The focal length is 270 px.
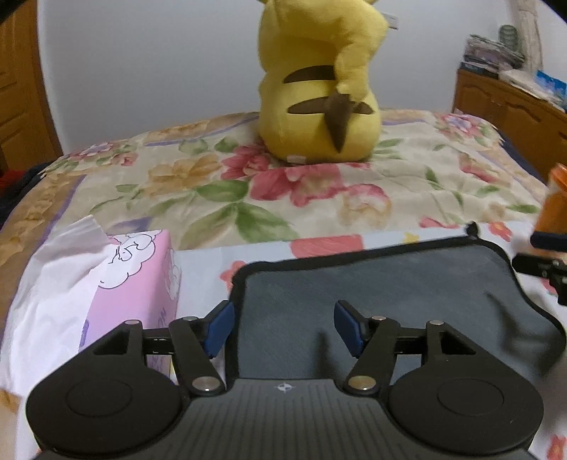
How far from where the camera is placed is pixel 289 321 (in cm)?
18.8

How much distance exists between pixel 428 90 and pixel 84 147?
2.180 m

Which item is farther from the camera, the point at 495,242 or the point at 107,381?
the point at 495,242

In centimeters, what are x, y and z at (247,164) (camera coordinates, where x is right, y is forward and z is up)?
(-6.9, 45.3, 14.5)

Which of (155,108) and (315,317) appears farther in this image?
(155,108)

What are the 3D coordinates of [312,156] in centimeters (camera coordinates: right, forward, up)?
(4.3, 42.4, 14.9)

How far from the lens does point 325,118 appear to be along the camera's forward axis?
0.366 m

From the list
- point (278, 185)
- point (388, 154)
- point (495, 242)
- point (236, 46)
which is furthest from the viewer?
point (236, 46)

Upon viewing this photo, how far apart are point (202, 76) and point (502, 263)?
55.61 inches

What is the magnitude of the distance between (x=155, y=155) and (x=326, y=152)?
36.9 cm

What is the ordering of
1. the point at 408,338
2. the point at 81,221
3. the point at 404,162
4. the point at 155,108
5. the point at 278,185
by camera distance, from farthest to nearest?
the point at 155,108 → the point at 404,162 → the point at 278,185 → the point at 81,221 → the point at 408,338

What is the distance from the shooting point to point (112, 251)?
0.170m

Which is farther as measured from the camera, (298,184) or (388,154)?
(388,154)

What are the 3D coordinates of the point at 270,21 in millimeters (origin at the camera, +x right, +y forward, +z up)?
(-27, 316, 367)

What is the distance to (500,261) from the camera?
226 millimetres

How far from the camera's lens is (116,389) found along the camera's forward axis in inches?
1.91

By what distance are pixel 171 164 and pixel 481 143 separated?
0.854 metres

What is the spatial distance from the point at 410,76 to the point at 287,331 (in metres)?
1.688

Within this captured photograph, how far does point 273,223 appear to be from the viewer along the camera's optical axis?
0.328 m

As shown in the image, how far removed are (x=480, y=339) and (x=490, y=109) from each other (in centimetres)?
161.5

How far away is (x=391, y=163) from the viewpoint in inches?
17.40

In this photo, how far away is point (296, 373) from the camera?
0.509 ft

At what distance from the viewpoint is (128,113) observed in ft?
3.691
